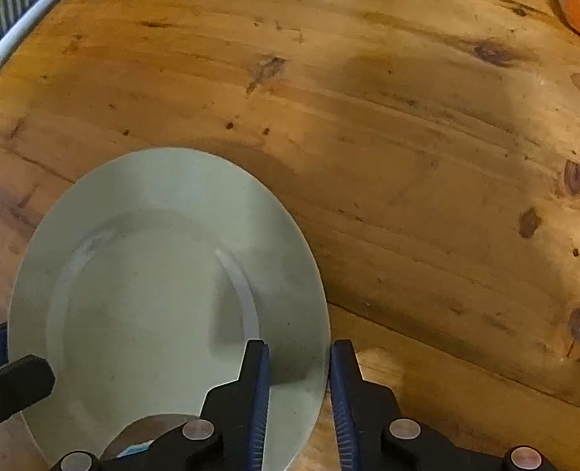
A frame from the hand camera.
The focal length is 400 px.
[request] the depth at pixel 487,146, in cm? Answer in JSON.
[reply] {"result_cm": 15.7}
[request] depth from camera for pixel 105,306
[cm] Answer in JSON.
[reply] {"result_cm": 15.4}
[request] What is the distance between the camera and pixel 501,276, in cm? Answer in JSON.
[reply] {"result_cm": 13.8}
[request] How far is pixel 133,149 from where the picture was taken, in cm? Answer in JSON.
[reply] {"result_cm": 19.5}
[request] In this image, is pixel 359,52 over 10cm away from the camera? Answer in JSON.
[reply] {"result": true}
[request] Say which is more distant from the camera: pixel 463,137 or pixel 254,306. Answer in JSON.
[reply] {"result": "pixel 463,137"}
